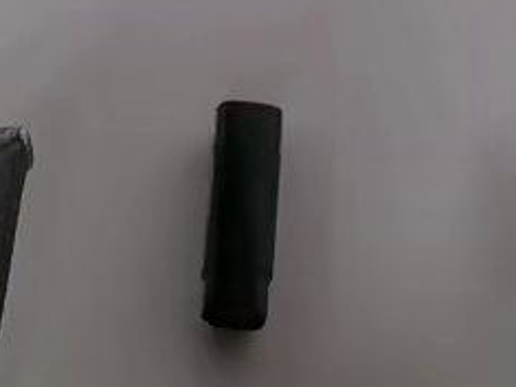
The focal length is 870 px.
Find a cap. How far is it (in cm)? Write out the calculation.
Position in the image: (242, 214)
Opposite edges: (233, 328), (252, 102)
Apparent span = sqrt((252 - 233)^2 + (328 - 102)^2) = 227 px
True span ≈ 3.4 cm
Depth = focal length * true span / apparent span = 870 * 3.4 / 227 = 13.0 cm
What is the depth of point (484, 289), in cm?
12.6
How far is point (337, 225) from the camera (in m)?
0.132
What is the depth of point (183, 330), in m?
0.120
